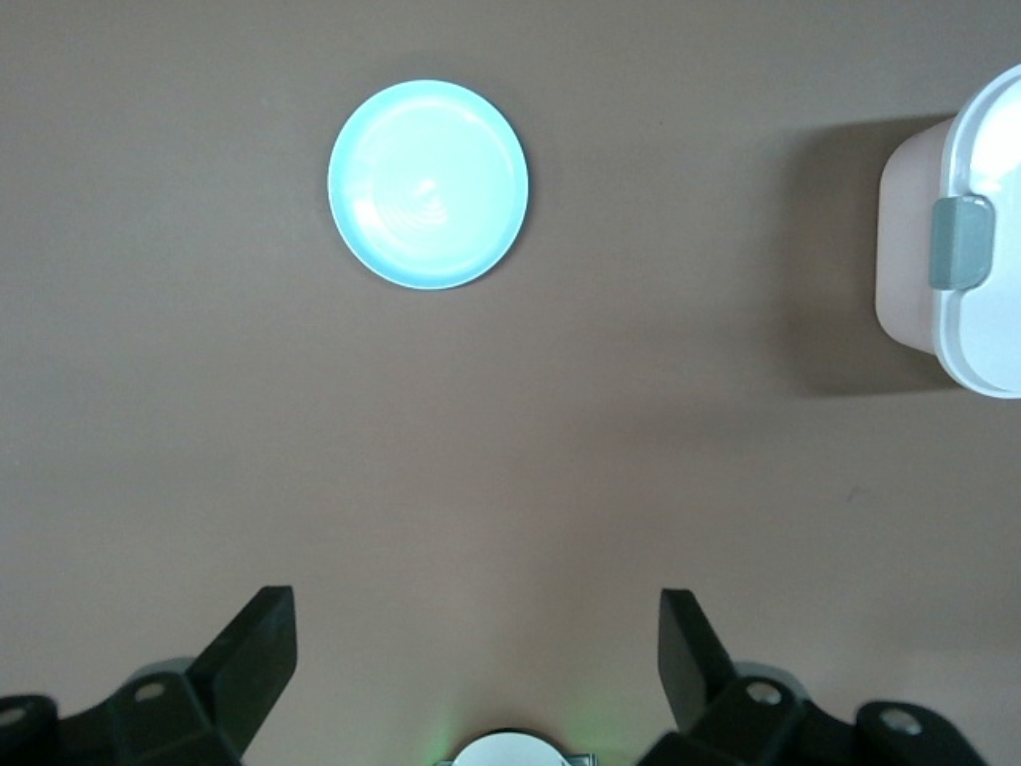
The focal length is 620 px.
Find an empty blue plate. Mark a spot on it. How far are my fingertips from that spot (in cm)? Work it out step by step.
Where the fingertips would meet: pixel (476, 623), depth ~ 16.4 cm
Empty blue plate: pixel (428, 184), depth ~ 57.7 cm
Forward = object depth - fingertip depth = 57.7 - 16.4 = 41.3 cm
Right of the fingertips ~ -7.1 cm
Down from the fingertips ~ -25.4 cm
Straight-line distance = sqrt(forward**2 + right**2 + down**2) = sqrt(41.3**2 + (-7.1)**2 + (-25.4)**2) = 49.0 cm
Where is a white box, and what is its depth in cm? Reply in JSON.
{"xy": [977, 319], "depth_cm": 44.8}
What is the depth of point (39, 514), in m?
0.67
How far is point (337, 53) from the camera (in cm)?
56.2
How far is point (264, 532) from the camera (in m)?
0.67
